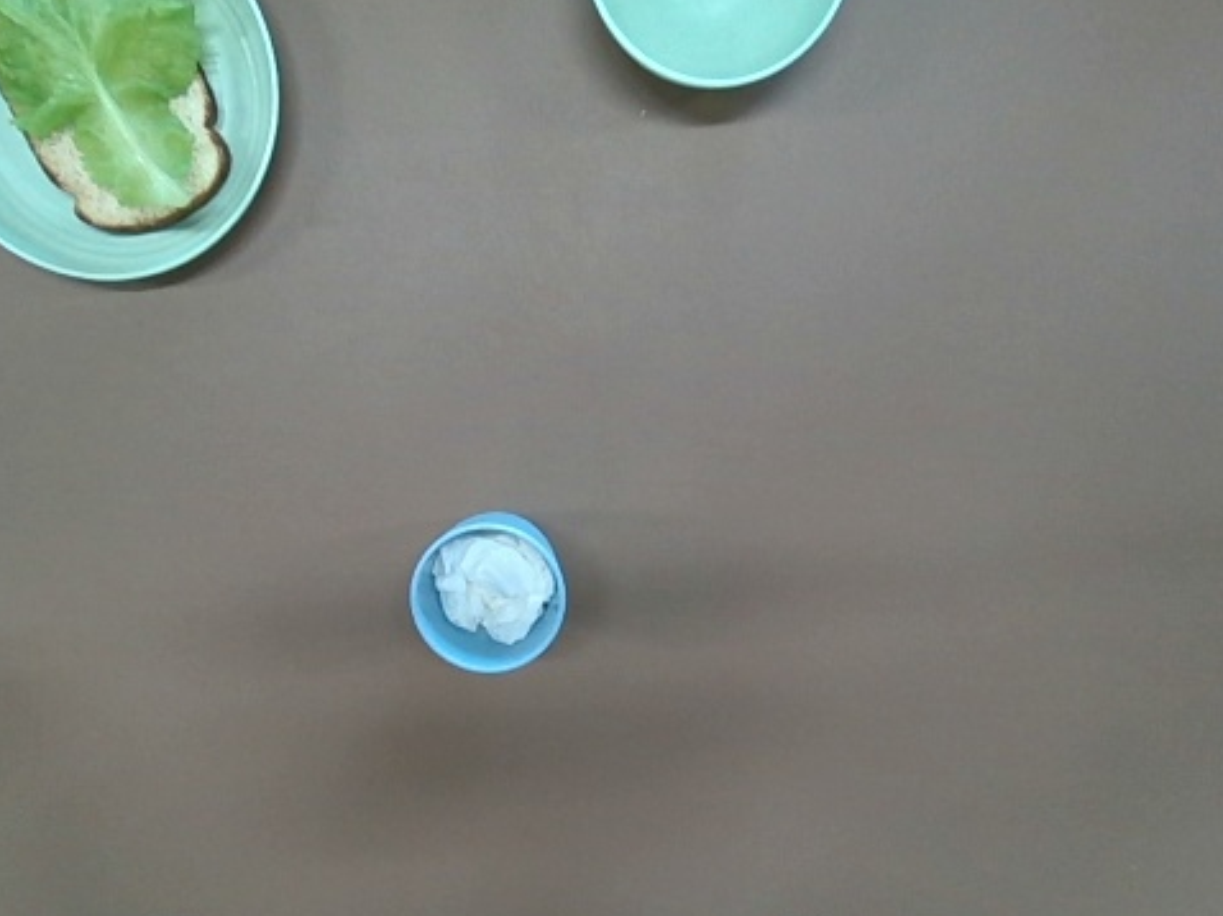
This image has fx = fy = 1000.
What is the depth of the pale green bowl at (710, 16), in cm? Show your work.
Real size ≈ 11.4 cm
Edge pixels: (605, 17), (830, 17)
Size in the image = 830 - 605 = 225 px
Distance from the camera = focal length * real size / size in the image = 1000 * 11.4 / 225 = 50.7 cm
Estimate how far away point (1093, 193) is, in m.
0.557
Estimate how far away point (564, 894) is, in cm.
65.5
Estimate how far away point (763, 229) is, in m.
0.563
